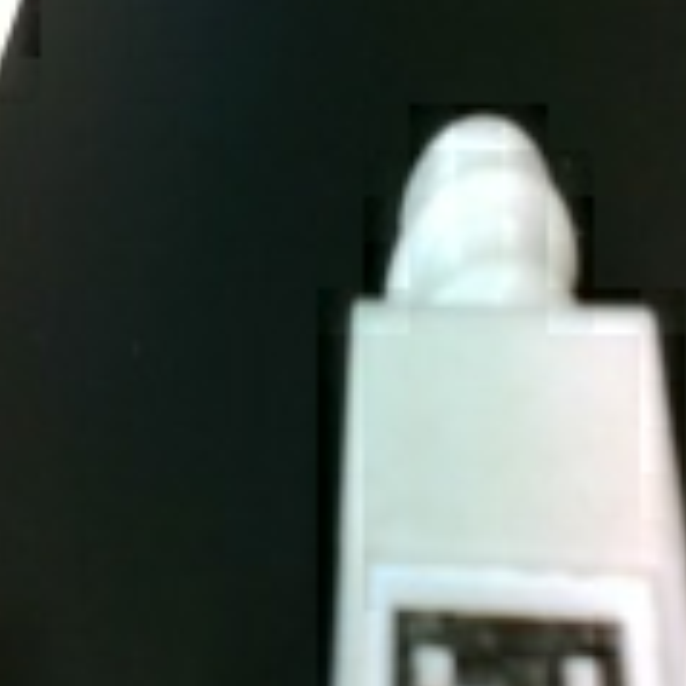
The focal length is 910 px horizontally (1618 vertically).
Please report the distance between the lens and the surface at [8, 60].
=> Measured from the camera, the surface at [8, 60] is 169 millimeters away.
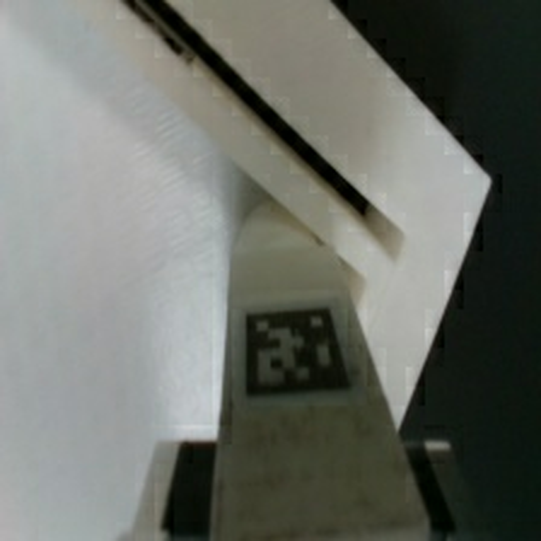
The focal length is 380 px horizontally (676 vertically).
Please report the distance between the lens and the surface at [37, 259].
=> Measured from the camera, the surface at [37, 259] is 124 millimeters away.
